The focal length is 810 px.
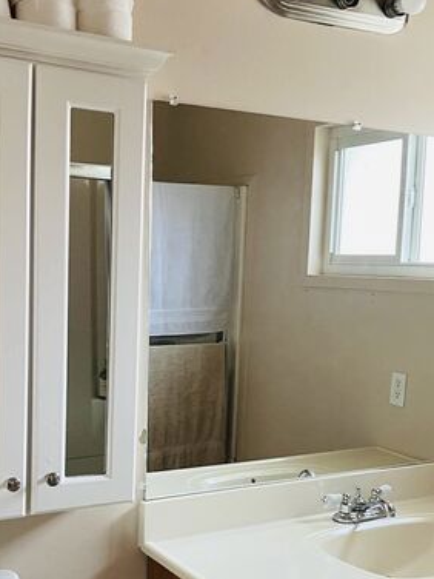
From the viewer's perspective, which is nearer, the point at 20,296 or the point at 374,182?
the point at 20,296

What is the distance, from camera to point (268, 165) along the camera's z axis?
2.00m

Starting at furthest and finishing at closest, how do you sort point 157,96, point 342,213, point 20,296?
point 342,213 > point 157,96 > point 20,296

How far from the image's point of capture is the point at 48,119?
156cm

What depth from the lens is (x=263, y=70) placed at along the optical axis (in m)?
1.98

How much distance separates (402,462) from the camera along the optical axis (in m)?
2.28

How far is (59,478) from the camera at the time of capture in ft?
5.17

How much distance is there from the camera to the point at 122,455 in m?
1.66

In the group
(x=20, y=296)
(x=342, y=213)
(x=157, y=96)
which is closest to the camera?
(x=20, y=296)

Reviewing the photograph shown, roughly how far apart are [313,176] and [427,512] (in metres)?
0.94

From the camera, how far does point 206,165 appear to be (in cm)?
190

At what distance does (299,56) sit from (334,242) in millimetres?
464

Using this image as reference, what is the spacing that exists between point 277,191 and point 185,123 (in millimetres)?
312

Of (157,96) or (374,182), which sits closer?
(157,96)

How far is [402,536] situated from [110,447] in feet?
2.87

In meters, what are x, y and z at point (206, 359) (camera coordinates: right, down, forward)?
(-0.02, 0.17, 1.94)

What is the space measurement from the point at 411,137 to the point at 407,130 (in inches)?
1.1

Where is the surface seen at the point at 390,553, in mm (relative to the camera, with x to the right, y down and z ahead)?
(449, 680, 2043)

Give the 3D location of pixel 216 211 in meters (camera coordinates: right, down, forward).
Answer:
(0.00, -0.18, 1.93)

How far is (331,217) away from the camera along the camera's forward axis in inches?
84.8

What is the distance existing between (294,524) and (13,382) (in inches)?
33.3

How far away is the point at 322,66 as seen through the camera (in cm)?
207
